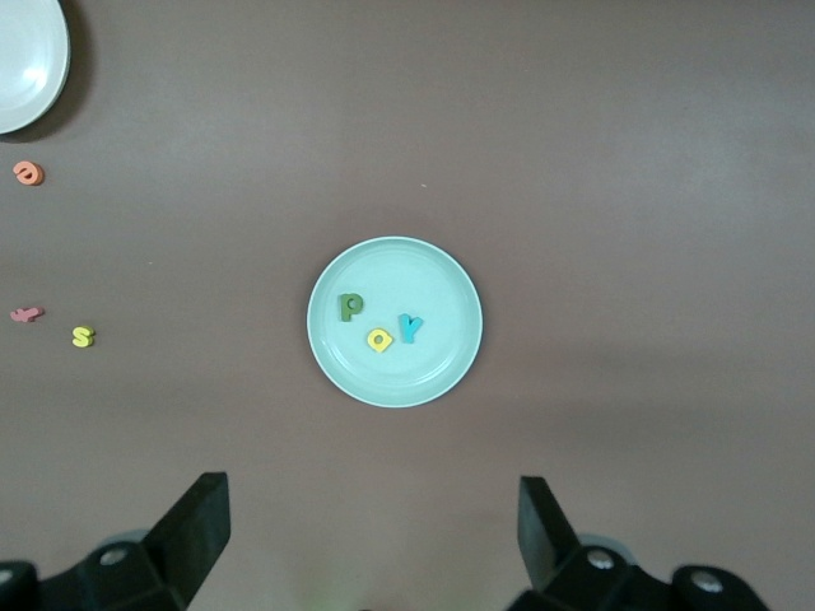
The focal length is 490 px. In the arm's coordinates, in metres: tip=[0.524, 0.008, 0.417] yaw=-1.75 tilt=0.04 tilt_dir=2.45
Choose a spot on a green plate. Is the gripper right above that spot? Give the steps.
Green plate: pixel (420, 377)
Going straight down, the gripper lands at: (405, 304)
Gap right in the image ≈ 0.018 m
Gap up in the image ≈ -0.088 m
Image right, in the arm's axes = (cos(yaw), sin(yaw)) = (cos(-1.75), sin(-1.75)) = (-0.178, -0.984)
Image up, in the arm's axes = (-sin(yaw), cos(yaw)) = (0.984, -0.178)
Move = gap right * image right + gap up * image up = 0.018 * (-0.178, -0.984) + (-0.088) * (0.984, -0.178) = (-0.090, -0.002) m
Goal = tip + move = (0.524, 0.008) + (-0.090, -0.002) = (0.434, 0.006) m
Length of the move = sqrt((-0.090)^2 + (-0.002)^2) = 0.090 m
Lined up (within 0.02 m)? 0.090 >= 0.02, so no
